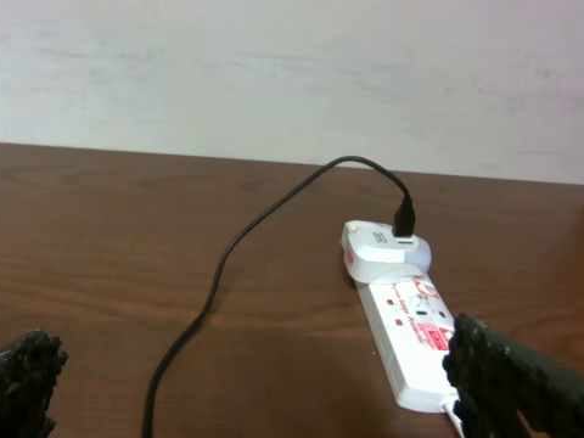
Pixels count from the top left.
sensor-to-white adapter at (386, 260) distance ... 33.0 cm
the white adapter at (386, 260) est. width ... 6.0 cm
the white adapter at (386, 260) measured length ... 15.4 cm
